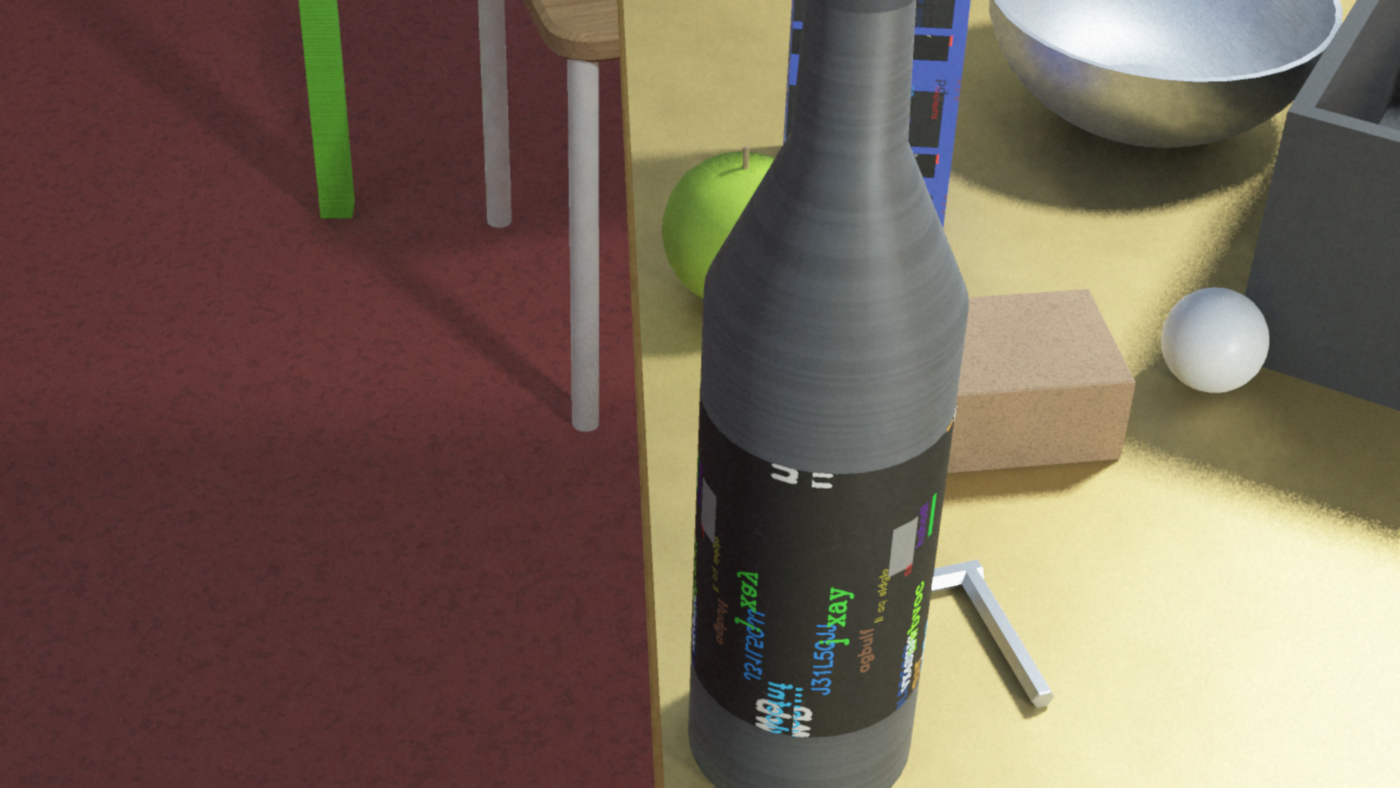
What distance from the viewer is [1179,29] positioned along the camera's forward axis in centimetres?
108.8

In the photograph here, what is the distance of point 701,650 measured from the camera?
26.92 inches

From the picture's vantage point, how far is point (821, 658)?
653 mm

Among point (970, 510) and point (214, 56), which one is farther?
point (214, 56)

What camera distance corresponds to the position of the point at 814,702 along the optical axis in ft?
2.183

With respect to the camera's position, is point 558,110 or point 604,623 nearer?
point 604,623

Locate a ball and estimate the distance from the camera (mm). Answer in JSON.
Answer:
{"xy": [1215, 340], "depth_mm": 853}

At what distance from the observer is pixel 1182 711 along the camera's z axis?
2.437 ft

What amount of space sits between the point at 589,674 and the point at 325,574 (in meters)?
0.281

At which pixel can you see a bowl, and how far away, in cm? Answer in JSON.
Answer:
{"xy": [1164, 51], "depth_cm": 108.6}

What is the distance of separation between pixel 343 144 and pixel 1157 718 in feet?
5.916

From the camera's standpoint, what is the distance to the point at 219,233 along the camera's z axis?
2.446 meters

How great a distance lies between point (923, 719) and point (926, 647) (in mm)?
35

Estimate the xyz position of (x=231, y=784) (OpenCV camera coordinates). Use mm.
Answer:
(-397, 331, 1817)

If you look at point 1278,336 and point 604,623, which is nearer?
point 1278,336

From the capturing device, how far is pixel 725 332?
1.958ft

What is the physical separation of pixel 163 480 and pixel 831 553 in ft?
5.232

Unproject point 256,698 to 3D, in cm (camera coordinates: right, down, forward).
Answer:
(-39.2, 26.9, 189.4)

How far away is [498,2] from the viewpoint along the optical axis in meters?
2.292
